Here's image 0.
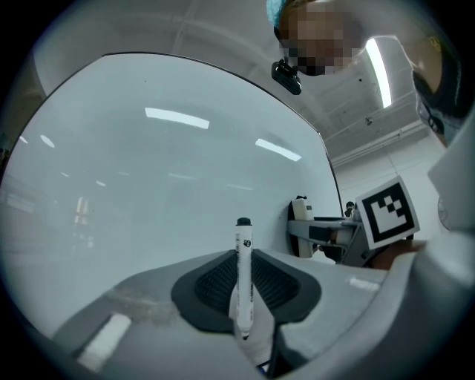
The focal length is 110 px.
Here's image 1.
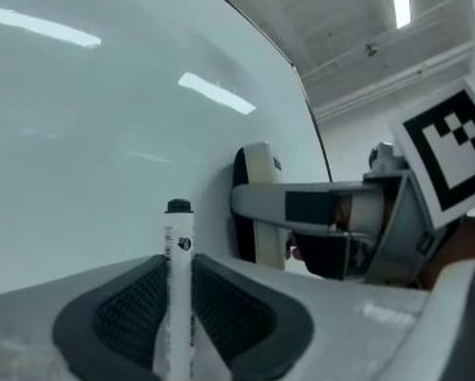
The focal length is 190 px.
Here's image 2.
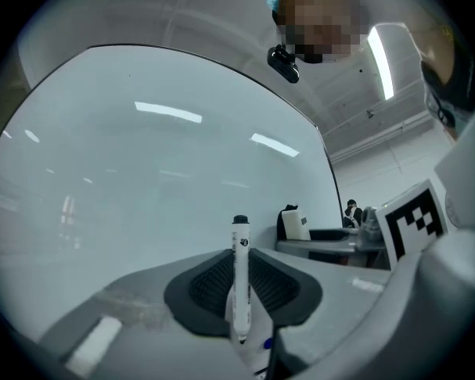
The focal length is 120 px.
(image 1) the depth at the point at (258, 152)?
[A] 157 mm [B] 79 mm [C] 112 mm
[A]

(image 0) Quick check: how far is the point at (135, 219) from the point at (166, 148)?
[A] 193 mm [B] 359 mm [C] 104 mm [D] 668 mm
[C]

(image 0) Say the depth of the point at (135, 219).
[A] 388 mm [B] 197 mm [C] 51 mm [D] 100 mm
[D]

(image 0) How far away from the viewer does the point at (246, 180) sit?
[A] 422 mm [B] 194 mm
[B]

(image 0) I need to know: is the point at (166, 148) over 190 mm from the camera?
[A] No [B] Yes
[A]

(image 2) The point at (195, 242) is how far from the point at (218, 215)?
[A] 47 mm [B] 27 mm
[A]

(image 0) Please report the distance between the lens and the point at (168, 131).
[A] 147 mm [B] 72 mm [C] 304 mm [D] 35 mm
[A]

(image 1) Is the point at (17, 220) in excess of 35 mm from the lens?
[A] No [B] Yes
[B]

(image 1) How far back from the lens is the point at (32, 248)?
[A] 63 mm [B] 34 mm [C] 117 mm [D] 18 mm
[A]

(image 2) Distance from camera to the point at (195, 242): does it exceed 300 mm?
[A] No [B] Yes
[A]

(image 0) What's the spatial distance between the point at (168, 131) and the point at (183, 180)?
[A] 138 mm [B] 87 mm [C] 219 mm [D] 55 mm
[B]

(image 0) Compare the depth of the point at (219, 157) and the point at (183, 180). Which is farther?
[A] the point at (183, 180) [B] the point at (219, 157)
[B]

